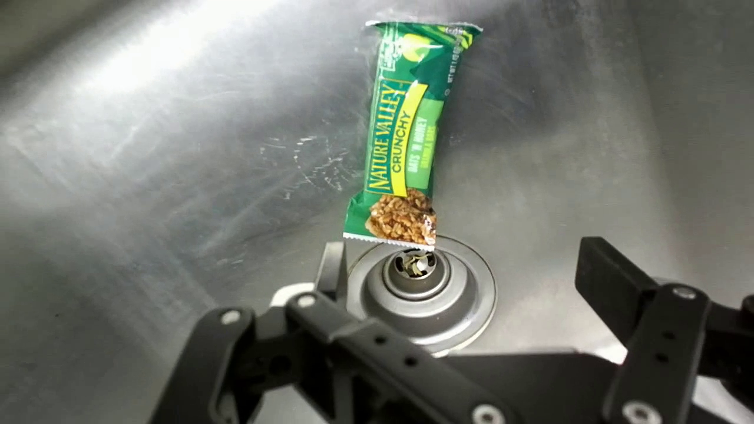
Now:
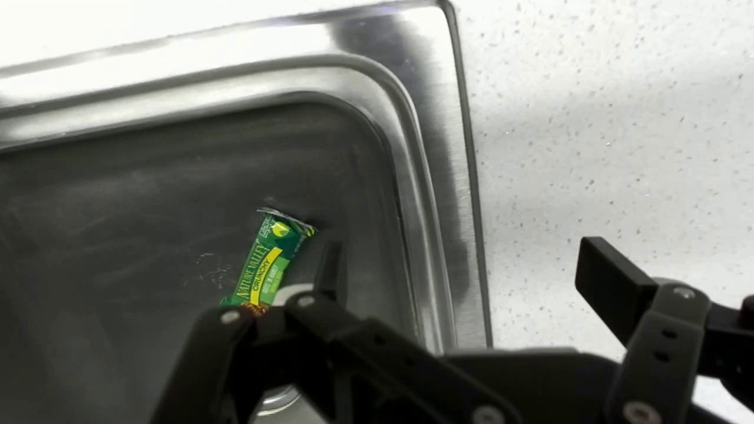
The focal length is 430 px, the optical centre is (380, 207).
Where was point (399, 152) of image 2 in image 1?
out of view
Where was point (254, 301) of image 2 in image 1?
[400, 191]
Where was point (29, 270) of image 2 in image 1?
[75, 228]
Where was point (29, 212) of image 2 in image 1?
[40, 142]
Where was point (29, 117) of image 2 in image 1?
out of view
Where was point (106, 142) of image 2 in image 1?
out of view
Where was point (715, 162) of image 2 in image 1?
out of view
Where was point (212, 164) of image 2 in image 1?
out of view
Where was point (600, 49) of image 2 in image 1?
out of view
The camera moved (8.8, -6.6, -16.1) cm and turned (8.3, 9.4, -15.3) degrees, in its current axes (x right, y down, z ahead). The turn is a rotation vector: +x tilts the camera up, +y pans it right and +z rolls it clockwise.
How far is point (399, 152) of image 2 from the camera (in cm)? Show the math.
Match in image 1: out of view, so can't triangulate
Estimated depth ≈ 26.6 cm
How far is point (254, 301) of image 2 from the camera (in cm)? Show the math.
Match in image 1: (400, 191)
Lens distortion: small
Without the rotation = (400, 191) rotated by (-8.3, -9.4, 15.3) degrees = (325, 249)
Shift in x = 325 - 254 = 71 px
Pixels from centre = 325 - 380 = -55 px
Depth = (focal length · move right - pixels from centre · move ahead) / shift = (430 · 8.8 - (-55) · (-16.1)) / 71 = (3784 - 885.5) / 71 = 2898.5 / 71 = 40.8 cm
